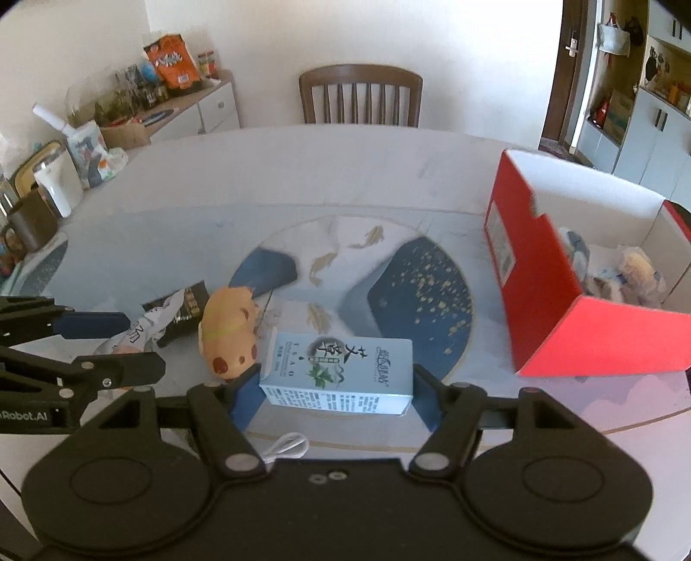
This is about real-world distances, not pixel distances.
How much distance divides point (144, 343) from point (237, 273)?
0.183m

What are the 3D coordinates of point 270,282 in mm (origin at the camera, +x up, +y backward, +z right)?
(13, -325, -71)

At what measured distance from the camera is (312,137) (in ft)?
1.835

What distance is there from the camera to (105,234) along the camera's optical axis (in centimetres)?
41.6

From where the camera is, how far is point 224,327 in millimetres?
236

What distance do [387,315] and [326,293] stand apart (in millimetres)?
63

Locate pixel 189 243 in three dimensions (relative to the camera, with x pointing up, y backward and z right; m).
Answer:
(0.066, -0.377, -0.192)

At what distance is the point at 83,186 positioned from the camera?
0.536 m

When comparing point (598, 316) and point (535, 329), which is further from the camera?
point (535, 329)

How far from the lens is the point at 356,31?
87.2 centimetres

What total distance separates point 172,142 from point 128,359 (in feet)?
2.306

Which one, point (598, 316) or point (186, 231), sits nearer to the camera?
point (598, 316)

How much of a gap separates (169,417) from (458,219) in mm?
385

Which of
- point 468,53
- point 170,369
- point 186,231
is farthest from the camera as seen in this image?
point 468,53

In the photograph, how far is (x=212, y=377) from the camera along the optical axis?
0.257 meters

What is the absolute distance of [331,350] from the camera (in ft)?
0.437

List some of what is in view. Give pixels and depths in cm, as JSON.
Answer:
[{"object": "pale-blue carton", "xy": [339, 371], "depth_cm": 12.7}, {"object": "open red cardboard box", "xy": [540, 294], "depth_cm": 21.3}]

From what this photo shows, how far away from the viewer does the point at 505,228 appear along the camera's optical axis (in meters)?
0.292
